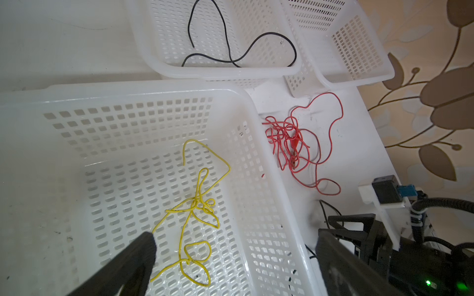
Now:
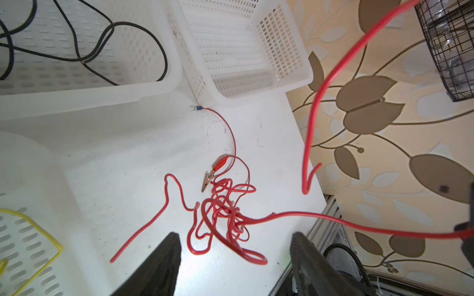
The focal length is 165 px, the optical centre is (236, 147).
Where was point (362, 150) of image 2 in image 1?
[459, 147]
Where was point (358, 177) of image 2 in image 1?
[454, 179]
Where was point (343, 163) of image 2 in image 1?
[432, 163]
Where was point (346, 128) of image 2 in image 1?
[434, 124]
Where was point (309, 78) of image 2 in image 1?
[389, 74]
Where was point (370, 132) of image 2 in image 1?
[469, 126]
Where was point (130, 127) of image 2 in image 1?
hidden
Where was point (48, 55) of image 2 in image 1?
[216, 58]
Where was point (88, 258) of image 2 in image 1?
[271, 157]
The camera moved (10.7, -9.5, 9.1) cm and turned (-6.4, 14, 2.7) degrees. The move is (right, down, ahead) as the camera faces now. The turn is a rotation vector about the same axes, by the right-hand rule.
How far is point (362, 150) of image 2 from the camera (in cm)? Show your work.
Match in image 1: (459, 147)
Lens distortion: small
With the camera's turn undone = (459, 147) rotated by (6.4, -14, -2.7) degrees = (373, 123)
Parallax in y = 123 - 150 = -27 px
Pixels from centre = 123 - 147 = -24 px
Depth = (focal length × move down - pixels from centre × move ahead) / parallax = (165 × (-9.5) - (-24) × 9.1) / (-27) = (-1567.5 - (-218.4)) / (-27) = -1349.1 / (-27) = 50.0 cm
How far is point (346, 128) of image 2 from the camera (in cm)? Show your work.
Match in image 1: (434, 124)
Lens distortion: small
With the camera's turn undone = (434, 124) rotated by (6.4, -14, -2.7) degrees = (358, 105)
Parallax in y = 105 - 128 = -23 px
Pixels from centre = 105 - 147 = -42 px
Depth = (focal length × move down - pixels from centre × move ahead) / parallax = (165 × (-9.5) - (-42) × 9.1) / (-23) = (-1567.5 - (-382.2)) / (-23) = -1185.3 / (-23) = 51.5 cm
